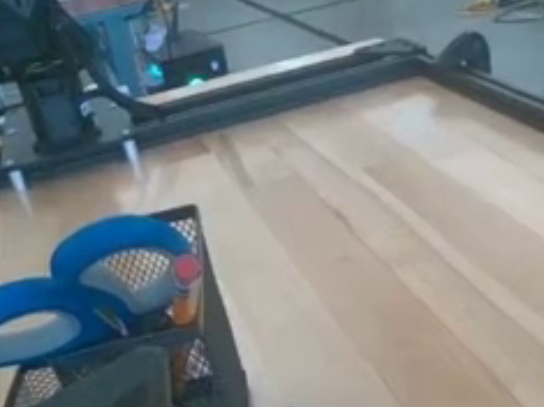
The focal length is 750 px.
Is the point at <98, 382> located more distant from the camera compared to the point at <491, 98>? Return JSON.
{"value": false}
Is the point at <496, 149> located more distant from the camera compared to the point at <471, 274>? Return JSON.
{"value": true}
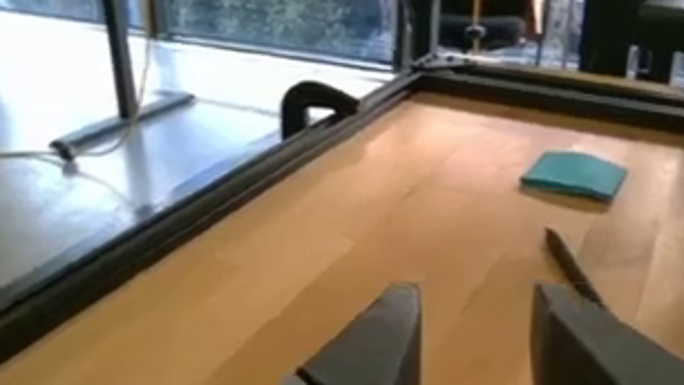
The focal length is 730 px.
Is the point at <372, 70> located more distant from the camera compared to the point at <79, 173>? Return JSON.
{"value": true}
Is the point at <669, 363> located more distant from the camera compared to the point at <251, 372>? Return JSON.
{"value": false}
